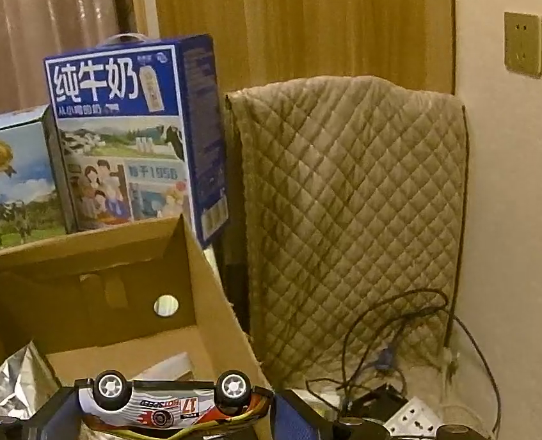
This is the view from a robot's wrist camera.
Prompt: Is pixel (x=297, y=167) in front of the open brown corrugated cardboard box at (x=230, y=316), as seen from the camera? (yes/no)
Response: No.

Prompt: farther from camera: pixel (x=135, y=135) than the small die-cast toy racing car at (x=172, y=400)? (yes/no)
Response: Yes.

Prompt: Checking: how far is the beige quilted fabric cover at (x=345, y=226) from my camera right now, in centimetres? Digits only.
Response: 76.5

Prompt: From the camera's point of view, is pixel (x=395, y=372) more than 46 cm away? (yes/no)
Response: Yes.

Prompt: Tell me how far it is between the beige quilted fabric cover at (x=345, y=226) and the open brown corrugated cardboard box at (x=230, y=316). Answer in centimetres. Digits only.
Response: 49.3

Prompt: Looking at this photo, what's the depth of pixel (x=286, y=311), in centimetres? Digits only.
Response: 78.0

